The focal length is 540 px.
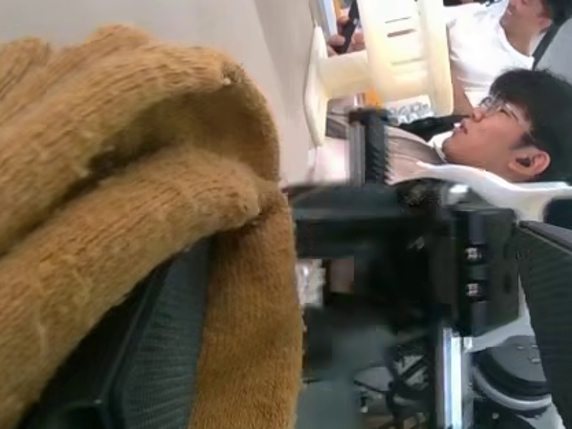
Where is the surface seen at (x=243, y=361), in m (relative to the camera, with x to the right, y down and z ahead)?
(-0.008, 0.026, 0.098)

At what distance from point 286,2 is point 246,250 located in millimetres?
304

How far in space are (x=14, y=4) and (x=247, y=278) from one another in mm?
64

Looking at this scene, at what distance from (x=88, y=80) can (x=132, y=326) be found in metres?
0.030

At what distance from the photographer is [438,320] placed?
15.6 cm

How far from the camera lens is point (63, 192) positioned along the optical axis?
6.6 cm

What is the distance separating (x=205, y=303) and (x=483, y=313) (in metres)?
0.087

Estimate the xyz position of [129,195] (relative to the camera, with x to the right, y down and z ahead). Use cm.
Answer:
(-1.9, -0.2, 6.6)

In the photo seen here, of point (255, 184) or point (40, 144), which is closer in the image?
point (40, 144)

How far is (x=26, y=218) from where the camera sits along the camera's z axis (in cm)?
6.0

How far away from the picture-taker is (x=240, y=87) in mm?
85

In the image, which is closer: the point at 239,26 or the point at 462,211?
the point at 462,211

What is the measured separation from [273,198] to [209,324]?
2.5 centimetres

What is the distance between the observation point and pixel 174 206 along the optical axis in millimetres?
68

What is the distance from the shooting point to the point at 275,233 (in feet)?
0.330

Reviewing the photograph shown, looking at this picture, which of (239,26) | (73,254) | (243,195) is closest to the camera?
(73,254)

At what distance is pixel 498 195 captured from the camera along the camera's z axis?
0.527 feet

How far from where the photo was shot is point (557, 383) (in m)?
0.081

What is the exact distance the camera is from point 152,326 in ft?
0.224

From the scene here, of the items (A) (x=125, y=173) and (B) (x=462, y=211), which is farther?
(B) (x=462, y=211)

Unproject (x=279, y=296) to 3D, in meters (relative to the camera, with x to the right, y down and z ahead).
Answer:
(-0.001, 0.015, 0.100)

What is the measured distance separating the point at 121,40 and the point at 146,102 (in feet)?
0.062

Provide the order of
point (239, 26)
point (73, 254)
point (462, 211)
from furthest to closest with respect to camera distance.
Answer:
point (239, 26)
point (462, 211)
point (73, 254)
